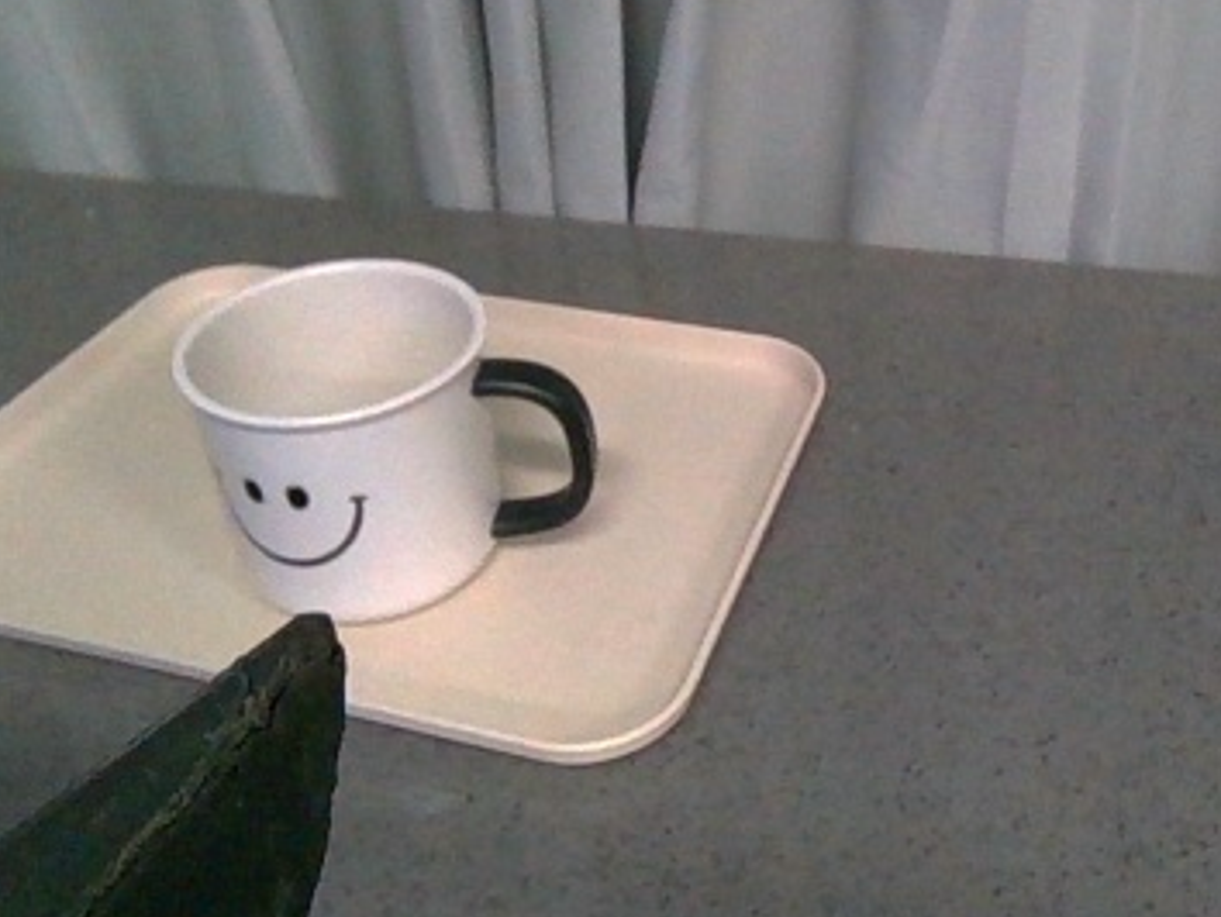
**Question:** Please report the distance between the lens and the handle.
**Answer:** 17.0 in.

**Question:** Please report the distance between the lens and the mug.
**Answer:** 18.4 in.

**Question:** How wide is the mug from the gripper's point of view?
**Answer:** 4.1 in.

